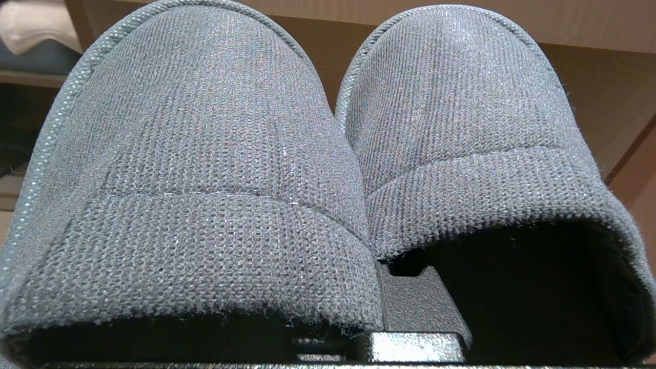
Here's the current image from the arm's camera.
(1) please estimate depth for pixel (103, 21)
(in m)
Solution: 0.66 meters.
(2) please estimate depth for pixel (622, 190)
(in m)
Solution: 0.76 meters.
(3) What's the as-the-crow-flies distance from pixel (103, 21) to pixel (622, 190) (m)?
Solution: 1.19 meters.
